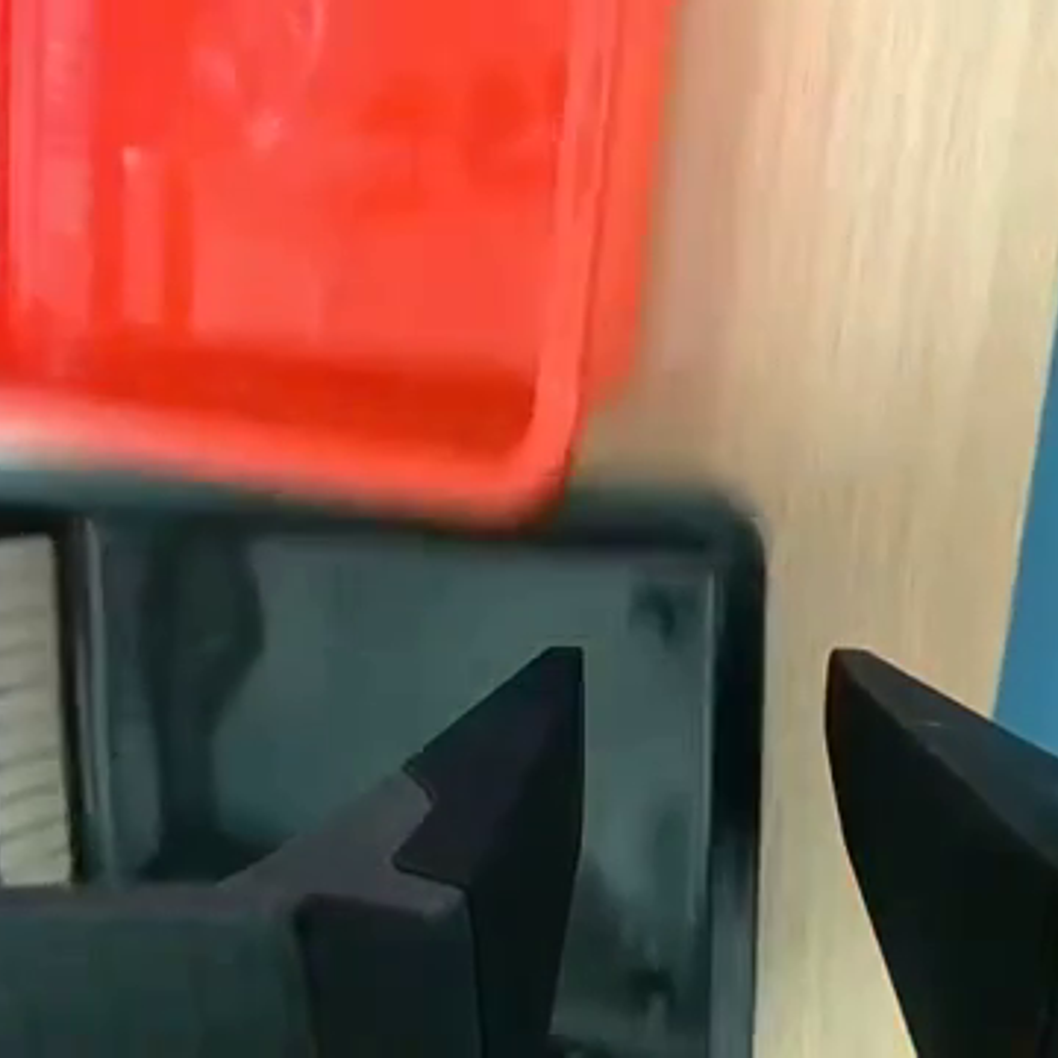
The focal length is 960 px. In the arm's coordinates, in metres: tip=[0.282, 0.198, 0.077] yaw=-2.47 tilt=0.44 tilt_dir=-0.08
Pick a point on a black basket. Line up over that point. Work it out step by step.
Black basket: pixel (230, 706)
Going straight down, the gripper lands at: (774, 645)
Offset right in the picture ≈ -0.099 m
Offset up in the picture ≈ -0.015 m
Picture right, in the arm's axes = (cos(yaw), sin(yaw)) = (cos(-2.47), sin(-2.47)) = (-0.783, -0.622)
Picture up, in the arm's axes = (-sin(yaw), cos(yaw)) = (0.622, -0.783)
Move = offset right × picture right + offset up × picture up = -0.099 × (-0.783, -0.622) + (-0.015) × (0.622, -0.783) = (0.068, 0.073) m
Goal = tip + move = (0.282, 0.198) + (0.068, 0.073) = (0.350, 0.271) m
Distance to move = √(0.068² + 0.073²) = 0.100 m
Lined up to begin with (within 0.02 m)? 0.100 ≥ 0.02, so no
